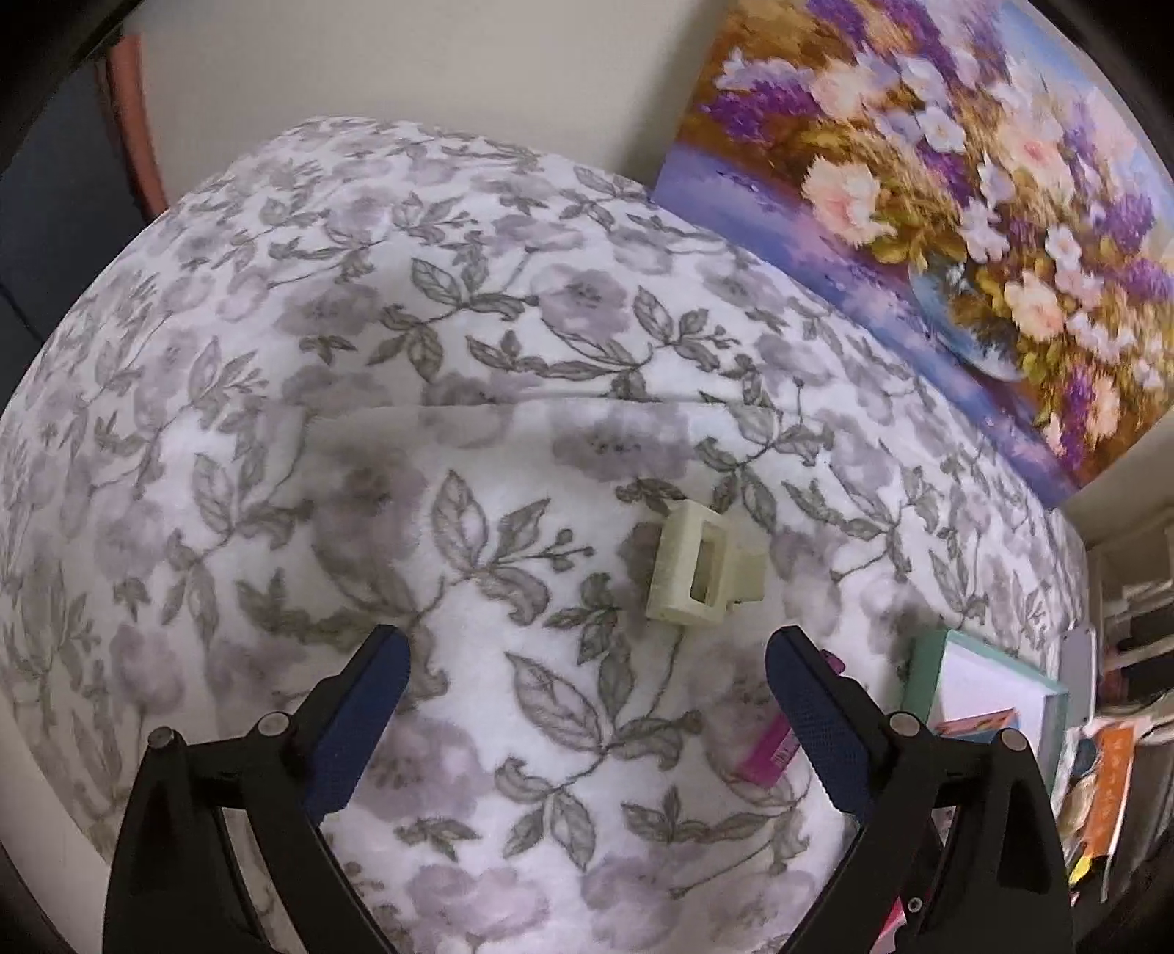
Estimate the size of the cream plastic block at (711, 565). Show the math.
Physical span ≈ 5.1 cm
Opposite edges: (700, 625), (722, 515)
Span in pixels = √((722 - 700)² + (625 - 515)²) = 112 px
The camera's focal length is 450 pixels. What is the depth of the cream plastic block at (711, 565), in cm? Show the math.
Distance = focal length · physical span / span in pixels = 450 · 5.1 / 112 = 20.5 cm
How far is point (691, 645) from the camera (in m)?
0.207
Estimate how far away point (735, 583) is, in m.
0.199
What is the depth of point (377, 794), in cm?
15.4
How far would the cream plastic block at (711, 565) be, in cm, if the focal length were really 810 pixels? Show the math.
Distance = focal length · physical span / span in pixels = 810 · 5.1 / 112 = 36.9 cm
